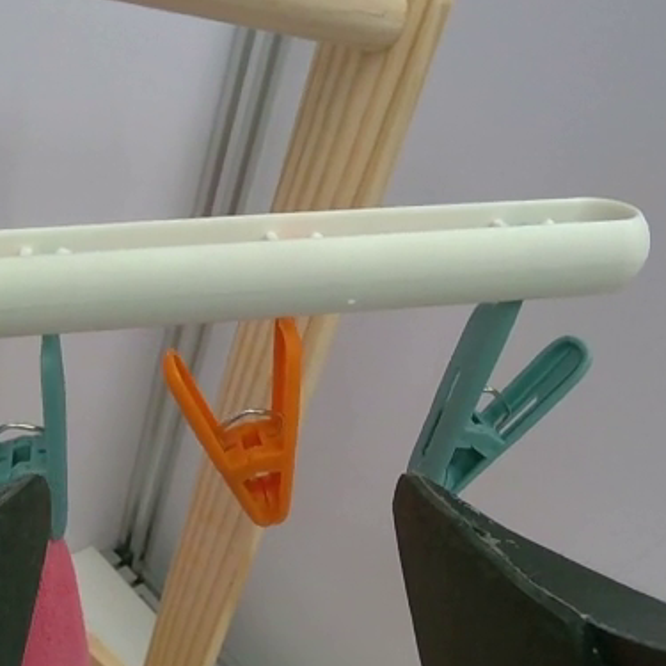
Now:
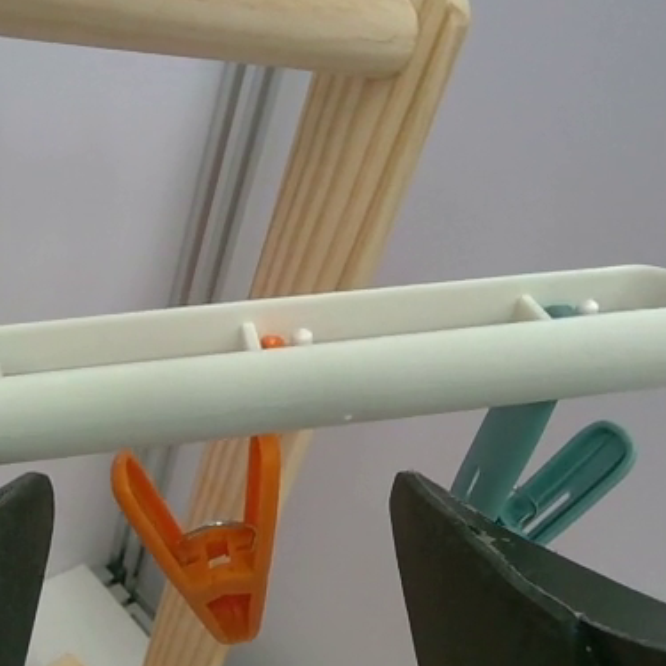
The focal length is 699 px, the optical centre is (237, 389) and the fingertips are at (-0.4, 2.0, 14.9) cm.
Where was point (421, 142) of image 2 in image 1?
[411, 109]
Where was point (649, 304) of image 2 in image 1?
[595, 219]
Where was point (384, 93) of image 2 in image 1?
[378, 65]
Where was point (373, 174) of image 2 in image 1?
[369, 138]
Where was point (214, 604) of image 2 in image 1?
[249, 485]
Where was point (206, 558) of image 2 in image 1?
[242, 447]
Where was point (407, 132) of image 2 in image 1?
[398, 100]
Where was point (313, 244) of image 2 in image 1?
[317, 199]
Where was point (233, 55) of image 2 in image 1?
[249, 20]
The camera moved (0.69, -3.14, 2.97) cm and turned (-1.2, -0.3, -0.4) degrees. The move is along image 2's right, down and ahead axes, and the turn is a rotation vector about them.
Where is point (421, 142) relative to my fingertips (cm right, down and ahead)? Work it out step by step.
Same point in image 1: (411, 109)
Lens distortion: small
With the camera's turn undone = (411, 109) rotated by (1.2, 0.3, 0.4) degrees = (418, 93)
Disparity in y = 93 - 142 = -49 px
Pixels from centre = 93 - 389 = -296 px
Depth = (focal length * move down - pixels from centre * move ahead) / disparity = (699 * (-3.14) - (-296) * 2.97) / (-49) = (-2194.86 - (-879.12)) / (-49) = -1315.74 / (-49) = 26.9 cm
Right of the camera = (x - centre x) * depth / focal length = (421 - 237) * 26.9 / 699 = 7.1 cm
Down from the camera = (y - centre y) * depth / focal length = (142 - 389) * 26.9 / 699 = -9.5 cm
Offset = (right, down, depth) - fingertips = (7.1, -9.5, 26.9) - (-0.4, 2.0, 14.9) = (7.5, -11.5, 12.0) cm
Between the fingers? no
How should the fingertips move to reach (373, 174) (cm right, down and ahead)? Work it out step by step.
Same point in image 1: (369, 138)
Lens distortion: small
With the camera's turn undone = (369, 138) rotated by (1.2, 0.3, 0.4) degrees = (376, 122)
Disparity in y = 122 - 174 = -52 px
Pixels from centre = 122 - 389 = -267 px
Depth = (focal length * move down - pixels from centre * move ahead) / disparity = (699 * (-3.14) - (-267) * 2.97) / (-52) = (-2194.86 - (-792.99)) / (-52) = -1401.87 / (-52) = 27.0 cm
Right of the camera = (x - centre x) * depth / focal length = (373 - 237) * 27.0 / 699 = 5.3 cm
Down from the camera = (y - centre y) * depth / focal length = (174 - 389) * 27.0 / 699 = -8.3 cm
Offset = (right, down, depth) - fingertips = (5.3, -8.3, 27.0) - (-0.4, 2.0, 14.9) = (5.7, -10.3, 12.1) cm
Between the fingers? no
